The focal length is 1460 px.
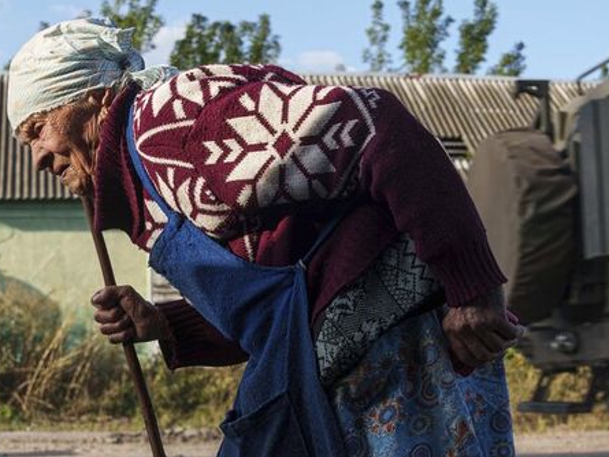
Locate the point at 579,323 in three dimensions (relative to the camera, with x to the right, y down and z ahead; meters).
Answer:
(1.64, 0.57, 8.67)

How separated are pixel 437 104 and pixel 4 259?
9.45 m

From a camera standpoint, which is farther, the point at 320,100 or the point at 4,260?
the point at 4,260

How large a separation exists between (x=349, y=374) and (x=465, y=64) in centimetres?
3572

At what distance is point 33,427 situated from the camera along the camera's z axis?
15929 mm

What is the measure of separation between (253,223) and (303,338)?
241 millimetres

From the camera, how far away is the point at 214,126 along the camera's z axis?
266 centimetres

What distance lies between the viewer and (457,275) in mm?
2554

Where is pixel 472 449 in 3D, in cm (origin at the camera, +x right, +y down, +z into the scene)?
(30, 40, 262)

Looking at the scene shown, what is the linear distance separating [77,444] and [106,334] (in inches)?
433

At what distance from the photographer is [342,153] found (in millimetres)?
2564

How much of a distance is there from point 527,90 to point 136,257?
15.6m

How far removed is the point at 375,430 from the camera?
2608 millimetres

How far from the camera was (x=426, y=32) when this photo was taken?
3793cm

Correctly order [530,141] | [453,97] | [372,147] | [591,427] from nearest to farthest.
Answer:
[372,147] < [530,141] < [591,427] < [453,97]

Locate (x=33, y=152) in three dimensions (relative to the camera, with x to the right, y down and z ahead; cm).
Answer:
(-55, -15, 302)

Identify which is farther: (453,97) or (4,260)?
(453,97)

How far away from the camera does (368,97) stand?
2608 mm

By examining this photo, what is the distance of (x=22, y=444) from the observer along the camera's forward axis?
13919mm

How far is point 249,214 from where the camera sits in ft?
8.68

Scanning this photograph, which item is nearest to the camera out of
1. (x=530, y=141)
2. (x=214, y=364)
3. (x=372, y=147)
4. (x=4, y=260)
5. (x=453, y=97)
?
(x=372, y=147)

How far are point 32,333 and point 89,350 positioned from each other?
0.70 meters

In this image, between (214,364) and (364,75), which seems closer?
(214,364)
